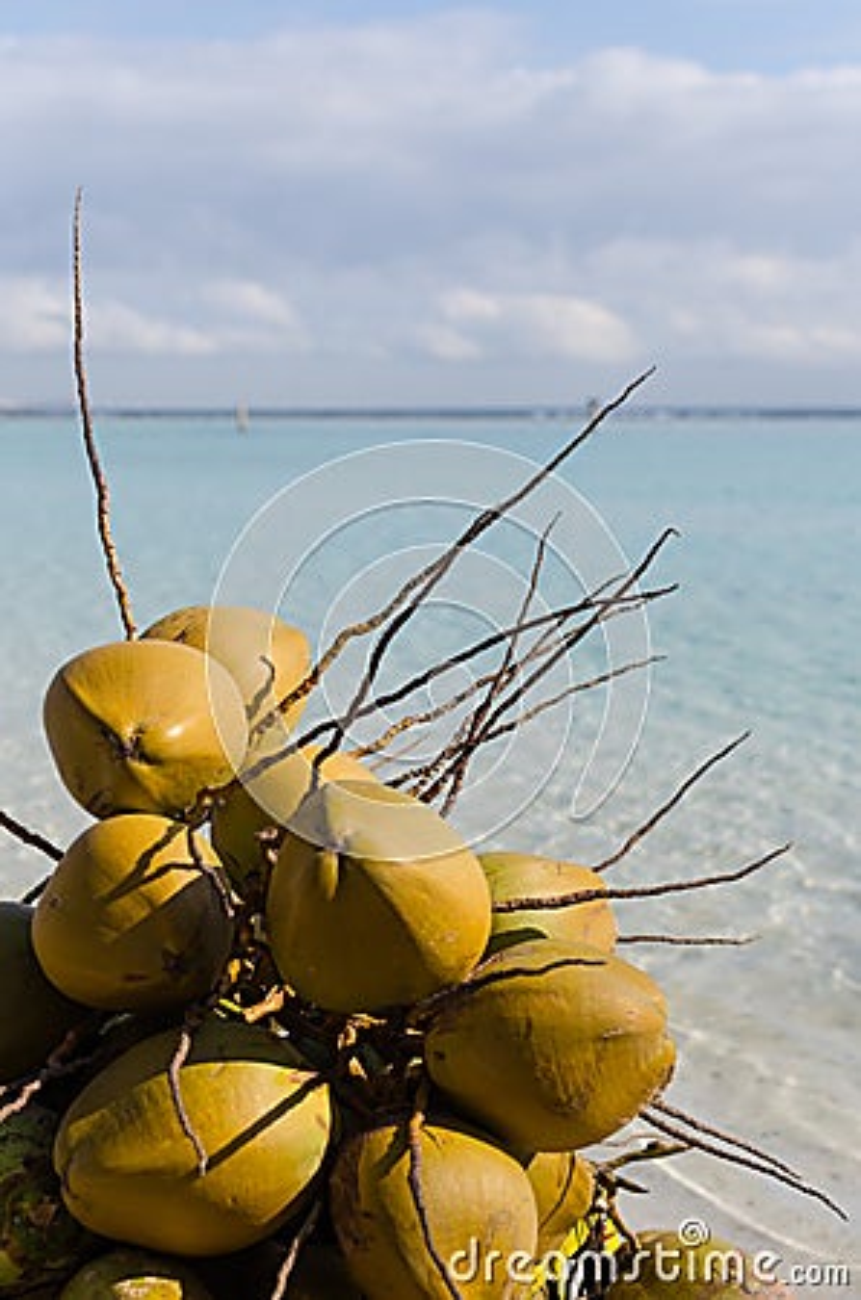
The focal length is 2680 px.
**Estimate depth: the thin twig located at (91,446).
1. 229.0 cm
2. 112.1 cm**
1. 229.0 cm

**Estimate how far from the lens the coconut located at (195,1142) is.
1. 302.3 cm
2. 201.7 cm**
2. 201.7 cm

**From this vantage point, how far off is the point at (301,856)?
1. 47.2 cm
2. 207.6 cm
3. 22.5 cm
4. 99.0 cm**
2. 207.6 cm

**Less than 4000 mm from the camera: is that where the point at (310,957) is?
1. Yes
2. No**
1. Yes

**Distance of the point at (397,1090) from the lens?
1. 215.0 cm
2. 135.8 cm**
1. 215.0 cm

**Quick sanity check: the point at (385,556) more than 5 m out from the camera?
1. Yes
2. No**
2. No

